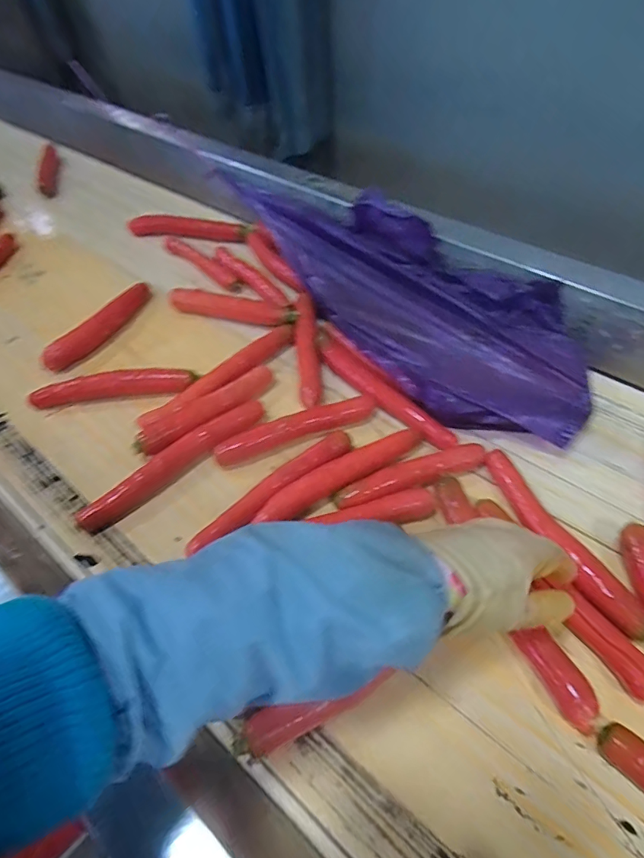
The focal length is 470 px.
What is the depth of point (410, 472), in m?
0.571
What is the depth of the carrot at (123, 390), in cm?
71.8
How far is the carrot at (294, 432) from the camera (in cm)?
64.3
